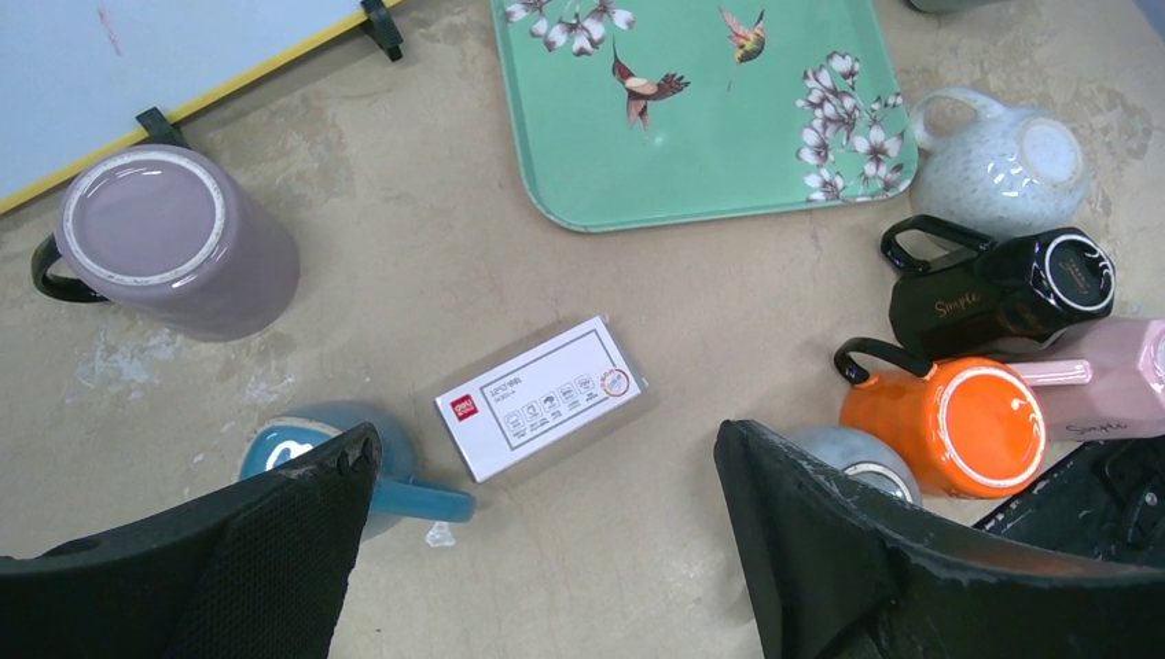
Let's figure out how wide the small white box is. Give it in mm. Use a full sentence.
Measured across, the small white box comes to 53 mm.
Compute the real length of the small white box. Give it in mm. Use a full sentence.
Lengthwise, the small white box comes in at around 111 mm.
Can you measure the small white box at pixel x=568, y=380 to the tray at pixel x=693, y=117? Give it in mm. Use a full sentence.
The segment joining the small white box at pixel x=568, y=380 and the tray at pixel x=693, y=117 has a length of 229 mm.
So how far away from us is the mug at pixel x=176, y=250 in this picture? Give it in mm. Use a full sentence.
The camera is separated from the mug at pixel x=176, y=250 by 283 mm.
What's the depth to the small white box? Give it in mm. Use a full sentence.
The distance between the lens and the small white box is 352 mm.
